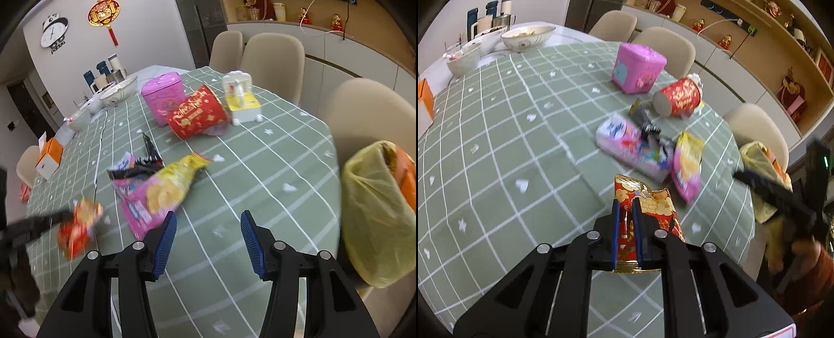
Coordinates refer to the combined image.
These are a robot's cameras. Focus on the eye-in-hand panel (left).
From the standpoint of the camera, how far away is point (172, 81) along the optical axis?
249 mm

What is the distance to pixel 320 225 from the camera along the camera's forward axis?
143 mm

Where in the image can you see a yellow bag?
(374, 213)

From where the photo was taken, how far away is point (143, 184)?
0.654 ft

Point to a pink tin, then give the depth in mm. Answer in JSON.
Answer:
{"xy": [164, 96], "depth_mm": 264}

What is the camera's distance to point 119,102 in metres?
0.489

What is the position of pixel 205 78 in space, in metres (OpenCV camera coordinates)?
(-0.007, -0.306, 0.448)

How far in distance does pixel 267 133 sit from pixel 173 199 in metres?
0.179

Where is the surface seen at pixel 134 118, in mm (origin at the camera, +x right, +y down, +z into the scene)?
(-204, -156, 388)

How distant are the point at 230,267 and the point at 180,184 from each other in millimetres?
116

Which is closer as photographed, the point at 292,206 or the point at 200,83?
the point at 292,206

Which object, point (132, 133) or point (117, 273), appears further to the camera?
point (132, 133)

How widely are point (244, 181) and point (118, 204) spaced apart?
19.3 cm

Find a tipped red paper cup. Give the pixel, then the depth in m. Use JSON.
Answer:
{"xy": [197, 114], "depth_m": 0.229}

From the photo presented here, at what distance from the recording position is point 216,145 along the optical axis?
252mm

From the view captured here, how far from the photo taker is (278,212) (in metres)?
0.166

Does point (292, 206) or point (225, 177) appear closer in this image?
point (292, 206)

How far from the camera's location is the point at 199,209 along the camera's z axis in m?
0.191

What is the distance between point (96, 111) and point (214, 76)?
1.724 ft

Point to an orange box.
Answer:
(49,158)

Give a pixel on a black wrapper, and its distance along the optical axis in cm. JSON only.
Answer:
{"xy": [141, 166], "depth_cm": 22.9}

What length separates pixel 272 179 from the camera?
0.638 ft
